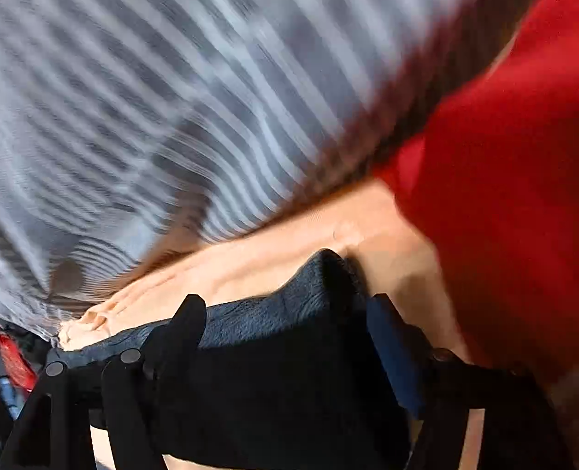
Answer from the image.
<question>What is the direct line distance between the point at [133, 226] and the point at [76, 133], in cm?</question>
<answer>~9.3 centimeters</answer>
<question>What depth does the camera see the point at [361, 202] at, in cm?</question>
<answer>~19.1 centimeters</answer>
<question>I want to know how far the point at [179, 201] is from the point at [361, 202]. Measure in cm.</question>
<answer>~12.1 centimeters</answer>
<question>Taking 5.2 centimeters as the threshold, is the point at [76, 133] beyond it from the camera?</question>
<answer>yes</answer>
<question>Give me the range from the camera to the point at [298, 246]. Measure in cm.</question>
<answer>~21.6 centimeters</answer>
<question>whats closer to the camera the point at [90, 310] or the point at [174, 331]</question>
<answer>the point at [174, 331]</answer>
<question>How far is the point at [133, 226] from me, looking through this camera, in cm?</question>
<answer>~18.9 centimeters</answer>
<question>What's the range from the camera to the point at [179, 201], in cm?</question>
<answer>~16.8 centimeters</answer>
